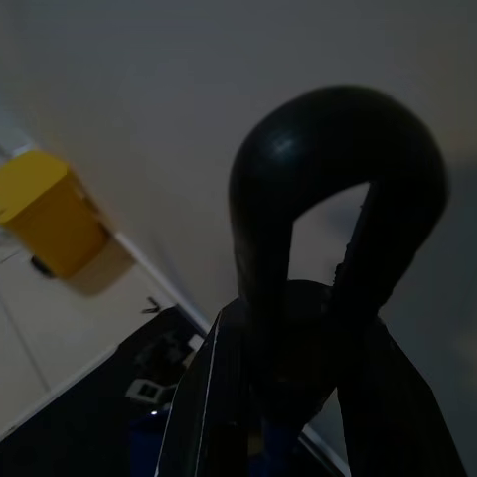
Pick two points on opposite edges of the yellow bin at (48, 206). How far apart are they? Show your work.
Physical size ≈ 18.6 cm
Edge pixels: (20, 239), (73, 178)
Size in the image = √((73 − 20)² + (239 − 178)²) = 81 px
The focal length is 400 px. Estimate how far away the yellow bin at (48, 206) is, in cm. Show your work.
Distance from the camera = focal length × physical size / size in the image = 400 × 18.6 / 81 = 91.9 cm
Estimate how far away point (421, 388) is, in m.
0.073
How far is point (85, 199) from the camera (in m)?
1.030
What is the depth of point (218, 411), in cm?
6.5
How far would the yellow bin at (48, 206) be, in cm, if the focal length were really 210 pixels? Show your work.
Distance from the camera = focal length × physical size / size in the image = 210 × 18.6 / 81 = 48.2 cm
